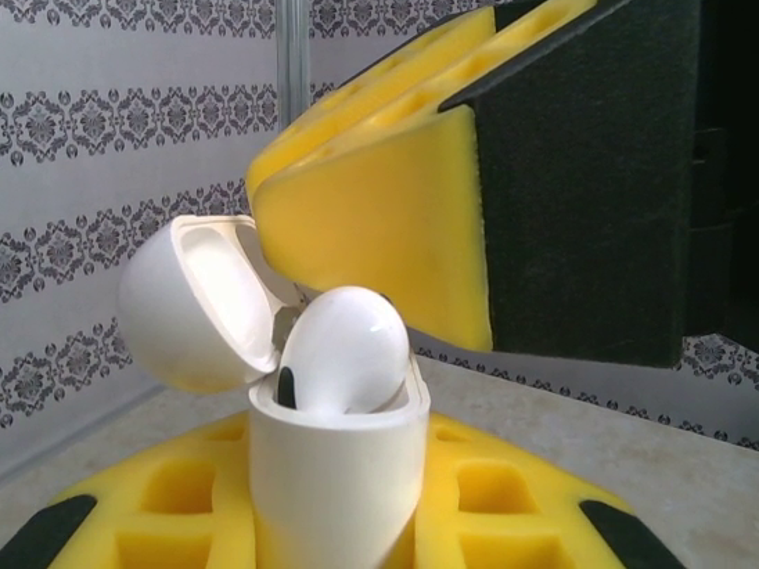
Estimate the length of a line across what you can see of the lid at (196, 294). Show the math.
True size ~ 2.1 cm
Endpoints: (156, 234), (254, 380)
Size in the image = sqrt((254 - 156)**2 + (380 - 234)**2) = 176 px
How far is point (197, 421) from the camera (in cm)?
63.3
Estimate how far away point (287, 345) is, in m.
0.067
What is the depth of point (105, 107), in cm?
61.0
